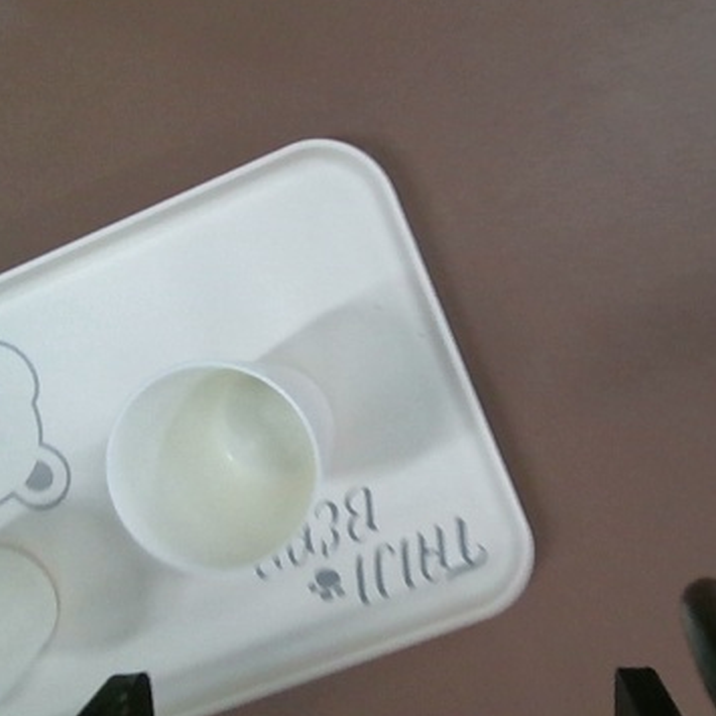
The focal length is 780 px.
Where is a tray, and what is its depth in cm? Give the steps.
Position in the image: (390, 313)
Endpoints: (59, 251), (240, 702)
Size in pixels = √((240 - 59)² + (702 - 251)²) = 486 px
Physical size ≈ 22.4 cm
Distance from the camera = focal length · physical size / size in pixels = 780 · 22.4 / 486 = 36.0 cm
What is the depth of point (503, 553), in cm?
35.4
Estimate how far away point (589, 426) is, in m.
0.346
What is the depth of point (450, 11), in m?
0.323
